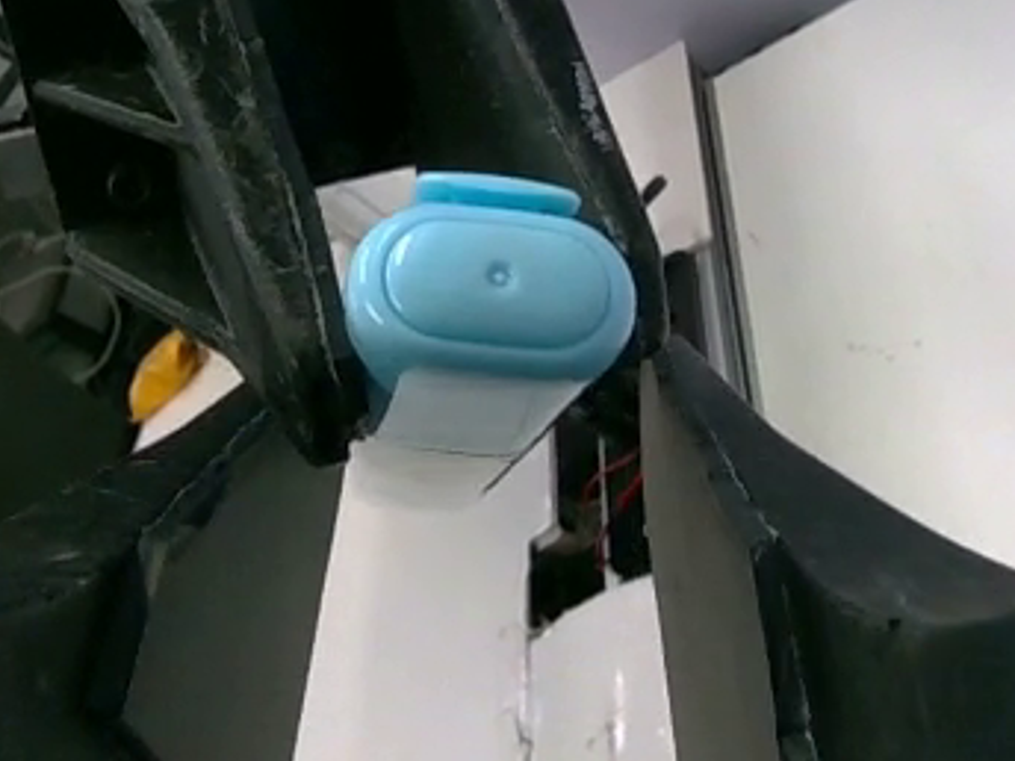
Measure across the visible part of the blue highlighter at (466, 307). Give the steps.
True size ≈ 2.2 cm
Opposite edges: (381, 221), (564, 405)
Size in pixels = √((564 - 381)² + (405 - 221)²) = 260 px
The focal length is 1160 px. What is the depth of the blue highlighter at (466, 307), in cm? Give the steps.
Depth = focal length · true size / size in pixels = 1160 · 2.2 / 260 = 9.8 cm
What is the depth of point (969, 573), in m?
0.07
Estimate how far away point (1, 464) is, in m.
1.58
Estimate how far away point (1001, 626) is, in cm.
4.1
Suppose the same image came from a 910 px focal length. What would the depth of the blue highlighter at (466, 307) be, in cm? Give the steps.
Depth = focal length · true size / size in pixels = 910 · 2.2 / 260 = 7.7 cm
